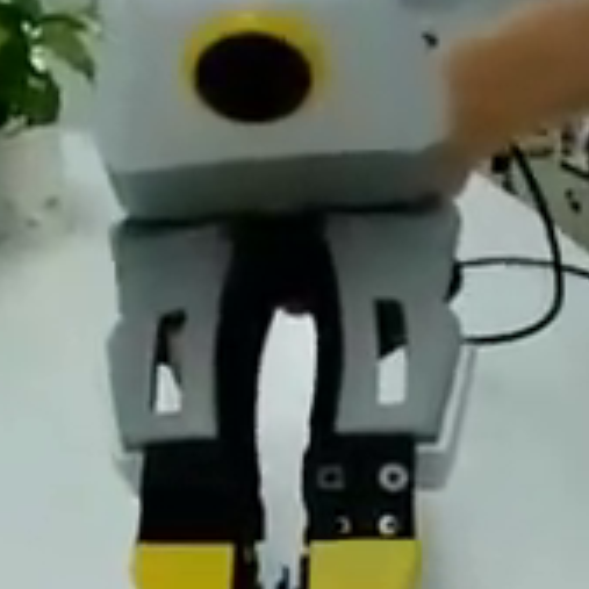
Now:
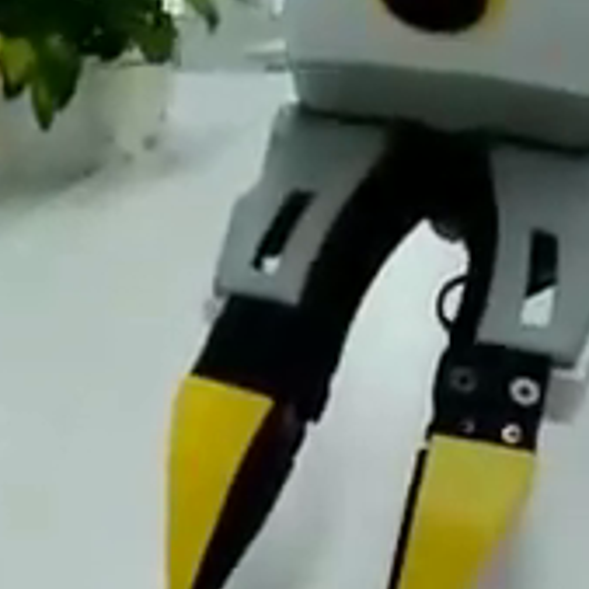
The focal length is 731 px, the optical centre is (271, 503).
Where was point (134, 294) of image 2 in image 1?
[74, 357]
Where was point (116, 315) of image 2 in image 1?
[63, 380]
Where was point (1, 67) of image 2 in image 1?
out of view
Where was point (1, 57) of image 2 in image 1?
out of view
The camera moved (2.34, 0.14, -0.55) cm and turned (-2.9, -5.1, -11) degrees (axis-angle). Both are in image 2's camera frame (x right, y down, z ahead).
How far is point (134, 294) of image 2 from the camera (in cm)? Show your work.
Same point in image 1: (74, 357)
Lens distortion: too large to triangulate
Estimated depth ≈ 41.6 cm
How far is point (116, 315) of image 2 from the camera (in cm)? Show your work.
Same point in image 1: (63, 380)
Lens distortion: too large to triangulate
Estimated depth ≈ 38.9 cm
